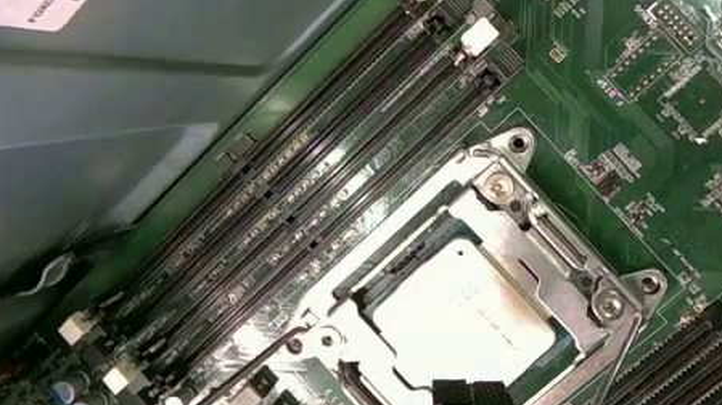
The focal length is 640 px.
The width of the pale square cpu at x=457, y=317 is 0.042 m.
